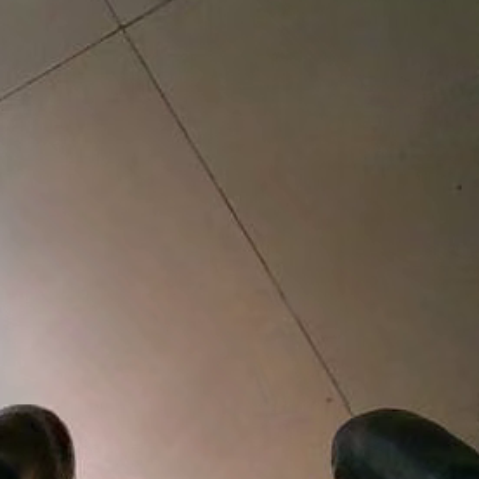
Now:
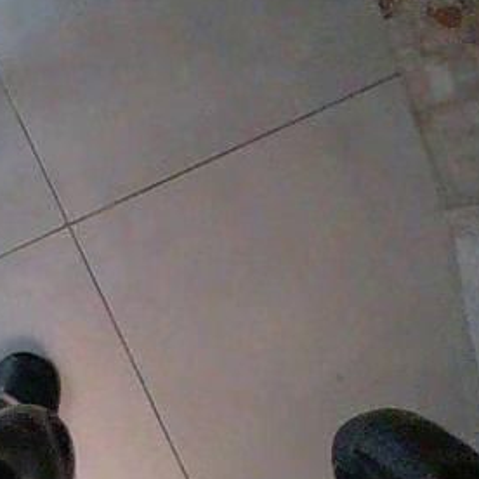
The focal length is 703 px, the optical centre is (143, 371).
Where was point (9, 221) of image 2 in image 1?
[64, 27]
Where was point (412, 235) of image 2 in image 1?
[455, 6]
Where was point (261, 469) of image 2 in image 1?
[339, 253]
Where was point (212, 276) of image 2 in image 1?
[267, 64]
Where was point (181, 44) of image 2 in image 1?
out of view
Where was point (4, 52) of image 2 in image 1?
out of view
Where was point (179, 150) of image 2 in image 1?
out of view
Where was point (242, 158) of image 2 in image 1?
out of view
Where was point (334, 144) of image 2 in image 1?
out of view
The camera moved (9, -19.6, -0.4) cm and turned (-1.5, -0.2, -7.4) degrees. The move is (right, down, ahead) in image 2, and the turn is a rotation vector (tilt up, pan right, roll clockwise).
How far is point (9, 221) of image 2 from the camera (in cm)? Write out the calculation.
In image 1: (64, 27)
Lens distortion: small
Without the rotation = (64, 27) rotated by (1.5, 0.2, 7.4) degrees = (112, -3)
Parallax in y = -3 - 221 = -224 px
Pixels from centre = -3 - 371 = -374 px
Depth = (focal length * move down - pixels from centre * move ahead) / parallax = (703 * (-19.6) - (-374) * (-0.4)) / (-224) = (-13778.8 - 149.6) / (-224) = -13928.4 / (-224) = 62.2 cm
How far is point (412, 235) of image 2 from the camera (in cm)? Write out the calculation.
In image 1: (455, 6)
Lens distortion: small
Without the rotation = (455, 6) rotated by (1.5, 0.2, 7.4) degrees = (508, 26)
Parallax in y = 26 - 235 = -209 px
Pixels from centre = 26 - 371 = -345 px
Depth = (focal length * move down - pixels from centre * move ahead) / parallax = (703 * (-19.6) - (-345) * (-0.4)) / (-209) = (-13778.8 - 138) / (-209) = -13916.8 / (-209) = 66.6 cm
